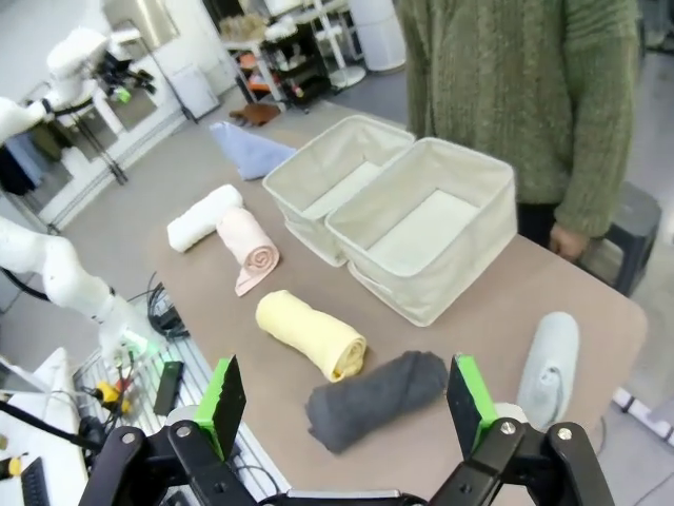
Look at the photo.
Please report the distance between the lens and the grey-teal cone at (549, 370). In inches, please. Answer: Roughly 13.1 in.
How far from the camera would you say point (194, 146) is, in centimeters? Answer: Roughly 346.7 cm.
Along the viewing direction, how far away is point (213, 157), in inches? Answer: Roughly 124.1 in.
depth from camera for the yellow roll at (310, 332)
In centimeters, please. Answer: Roughly 60.2 cm.
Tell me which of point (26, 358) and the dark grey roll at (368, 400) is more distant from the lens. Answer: Point (26, 358).
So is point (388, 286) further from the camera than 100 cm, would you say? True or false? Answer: False.
